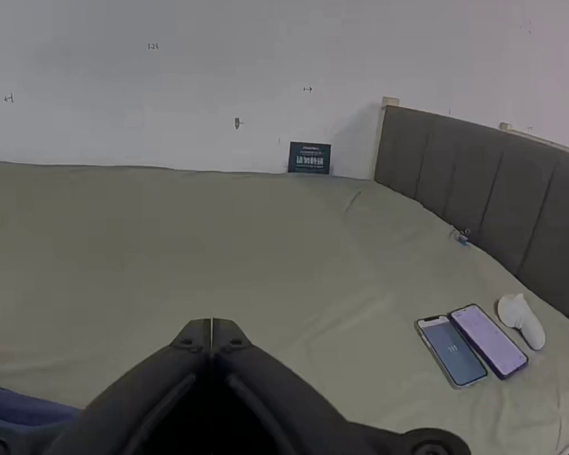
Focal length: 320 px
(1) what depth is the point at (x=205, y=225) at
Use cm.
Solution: 72.7
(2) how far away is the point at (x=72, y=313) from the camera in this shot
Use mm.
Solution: 388
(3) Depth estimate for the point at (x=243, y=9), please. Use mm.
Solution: 981
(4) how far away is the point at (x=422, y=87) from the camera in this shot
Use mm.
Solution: 1258
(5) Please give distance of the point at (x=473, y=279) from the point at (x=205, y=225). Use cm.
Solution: 60.3
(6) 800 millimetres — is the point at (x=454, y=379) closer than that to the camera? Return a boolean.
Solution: True
